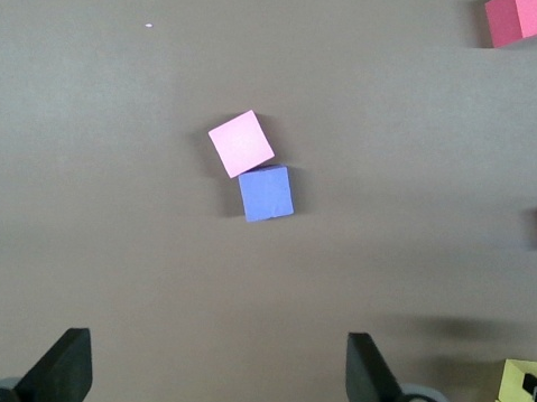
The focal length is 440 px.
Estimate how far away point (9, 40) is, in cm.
56.1
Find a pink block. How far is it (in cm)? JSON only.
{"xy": [239, 140], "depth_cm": 52.0}
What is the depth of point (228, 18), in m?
0.560
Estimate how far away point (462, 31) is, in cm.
56.5
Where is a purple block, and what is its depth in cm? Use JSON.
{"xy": [264, 186], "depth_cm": 52.8}
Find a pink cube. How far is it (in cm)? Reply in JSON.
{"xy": [533, 9], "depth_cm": 50.5}
